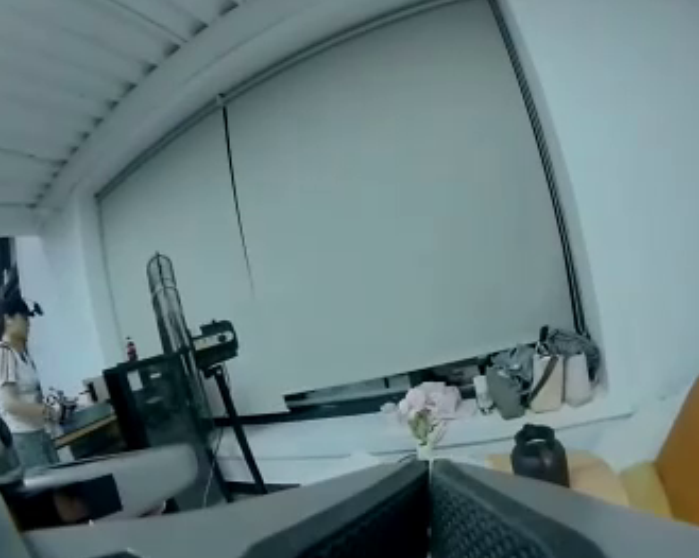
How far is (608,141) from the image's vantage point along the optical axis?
35.68 inches

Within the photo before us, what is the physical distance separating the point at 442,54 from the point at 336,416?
1944 millimetres

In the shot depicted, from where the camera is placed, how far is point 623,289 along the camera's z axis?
0.897 metres

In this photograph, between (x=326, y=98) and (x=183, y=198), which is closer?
(x=326, y=98)

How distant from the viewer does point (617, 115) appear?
884 millimetres

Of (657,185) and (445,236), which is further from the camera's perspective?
(445,236)

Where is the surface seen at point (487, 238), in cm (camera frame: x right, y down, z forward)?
(59.7, -19.0, 132.1)

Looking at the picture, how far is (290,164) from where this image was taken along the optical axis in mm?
1696

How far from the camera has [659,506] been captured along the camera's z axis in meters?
0.494

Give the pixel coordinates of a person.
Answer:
[13, 382]

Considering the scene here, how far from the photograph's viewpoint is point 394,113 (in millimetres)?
1466

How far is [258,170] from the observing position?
1.778 meters

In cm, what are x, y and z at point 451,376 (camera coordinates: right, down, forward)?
(53.6, 52.8, 160.9)

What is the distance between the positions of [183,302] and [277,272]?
0.767m

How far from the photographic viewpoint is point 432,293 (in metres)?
1.428

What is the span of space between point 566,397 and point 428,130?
1323mm

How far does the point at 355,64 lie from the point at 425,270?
111.7cm

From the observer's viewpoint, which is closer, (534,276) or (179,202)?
(534,276)
